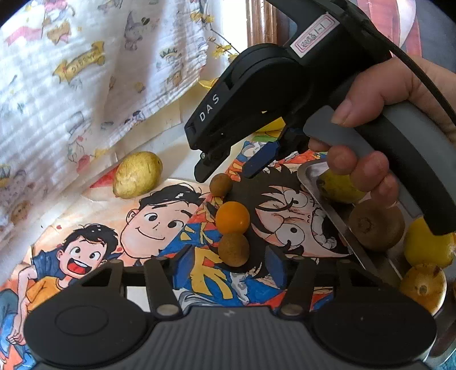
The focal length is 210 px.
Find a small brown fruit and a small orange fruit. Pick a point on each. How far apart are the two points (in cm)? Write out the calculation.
Small brown fruit: pixel (233, 246), depth ≈ 17.2 cm
Small orange fruit: pixel (231, 216), depth ≈ 19.1 cm
Difference in the image plane ≈ 2.3 cm
Depth difference = 19.1 − 17.2 = 1.9 cm
Distance = √(difference in the image plane² + depth difference²) = √(2.3² + 1.9²) = 3.0 cm
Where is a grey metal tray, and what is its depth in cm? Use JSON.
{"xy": [390, 266], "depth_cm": 15.7}
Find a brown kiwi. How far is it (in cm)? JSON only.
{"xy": [379, 228], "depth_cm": 15.0}
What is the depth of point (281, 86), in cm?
10.6
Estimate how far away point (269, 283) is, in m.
0.163
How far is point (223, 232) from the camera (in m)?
0.189
